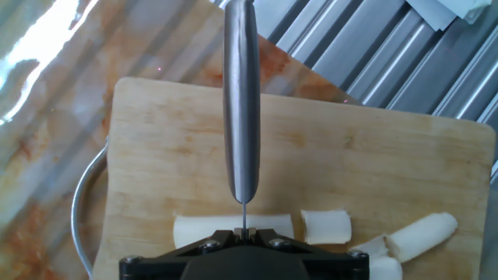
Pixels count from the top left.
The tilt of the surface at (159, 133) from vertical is 89 deg.
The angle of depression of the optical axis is 87 deg.
